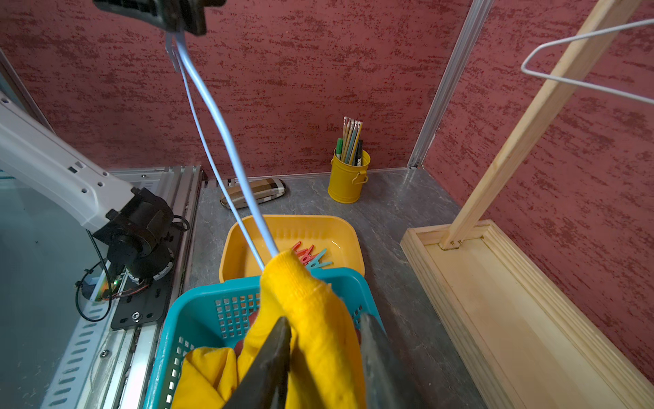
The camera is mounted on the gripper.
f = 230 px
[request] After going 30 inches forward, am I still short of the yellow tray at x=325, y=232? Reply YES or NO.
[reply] NO
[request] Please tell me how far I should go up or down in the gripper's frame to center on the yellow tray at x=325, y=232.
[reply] Down by 7.7 inches
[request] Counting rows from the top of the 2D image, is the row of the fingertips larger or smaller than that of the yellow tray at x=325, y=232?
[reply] Larger
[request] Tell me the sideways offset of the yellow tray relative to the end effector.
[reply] Right by 0.1 inches
